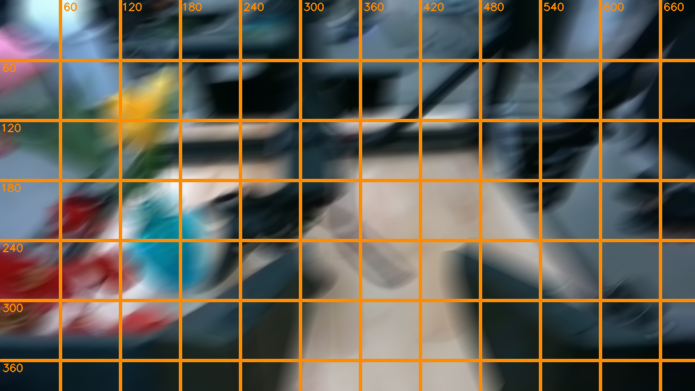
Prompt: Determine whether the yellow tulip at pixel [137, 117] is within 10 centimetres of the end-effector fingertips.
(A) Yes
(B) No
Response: B

